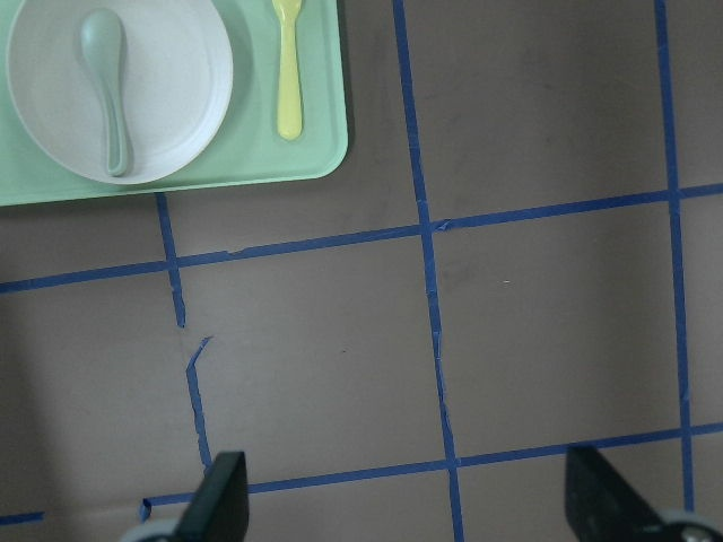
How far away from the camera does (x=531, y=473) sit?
53.8 cm

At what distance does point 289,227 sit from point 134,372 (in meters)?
0.211

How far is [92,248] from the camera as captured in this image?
50.0 centimetres

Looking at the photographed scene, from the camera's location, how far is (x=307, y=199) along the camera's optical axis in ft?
1.629

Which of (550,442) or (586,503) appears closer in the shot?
(586,503)

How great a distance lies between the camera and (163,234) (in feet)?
1.639

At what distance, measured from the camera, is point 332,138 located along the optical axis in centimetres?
48.6

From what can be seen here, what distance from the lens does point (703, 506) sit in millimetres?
546

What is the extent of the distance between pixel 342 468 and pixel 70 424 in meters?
0.277

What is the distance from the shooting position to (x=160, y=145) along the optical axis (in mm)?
487

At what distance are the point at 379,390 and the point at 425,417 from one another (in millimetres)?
55

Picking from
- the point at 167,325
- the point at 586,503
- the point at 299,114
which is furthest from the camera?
the point at 167,325

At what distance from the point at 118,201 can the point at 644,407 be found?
1.822ft

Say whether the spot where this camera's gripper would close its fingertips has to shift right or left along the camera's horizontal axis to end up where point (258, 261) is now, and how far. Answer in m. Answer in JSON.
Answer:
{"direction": "left", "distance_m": 0.113}

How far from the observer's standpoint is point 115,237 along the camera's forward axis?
1.638 feet

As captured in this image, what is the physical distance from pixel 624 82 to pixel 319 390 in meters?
0.411

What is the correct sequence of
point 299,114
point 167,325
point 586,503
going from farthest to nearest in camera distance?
point 167,325 > point 299,114 > point 586,503

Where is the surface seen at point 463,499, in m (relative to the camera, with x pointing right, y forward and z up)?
(0.104, 0.542, -0.235)

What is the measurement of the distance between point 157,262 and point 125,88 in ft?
0.530

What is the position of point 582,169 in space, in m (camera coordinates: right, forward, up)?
(0.207, 0.495, 0.097)

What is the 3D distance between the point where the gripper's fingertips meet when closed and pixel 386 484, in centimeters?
41.1

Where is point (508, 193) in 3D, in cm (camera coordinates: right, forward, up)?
(13.8, 49.8, 7.5)

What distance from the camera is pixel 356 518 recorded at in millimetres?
544

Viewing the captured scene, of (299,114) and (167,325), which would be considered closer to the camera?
(299,114)

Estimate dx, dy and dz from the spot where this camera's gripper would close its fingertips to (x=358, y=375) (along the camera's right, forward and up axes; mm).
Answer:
(-16, 361, -44)

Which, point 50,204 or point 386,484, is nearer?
point 50,204

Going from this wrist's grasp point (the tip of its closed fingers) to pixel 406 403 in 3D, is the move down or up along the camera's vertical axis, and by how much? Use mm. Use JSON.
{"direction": "down", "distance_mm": 74}
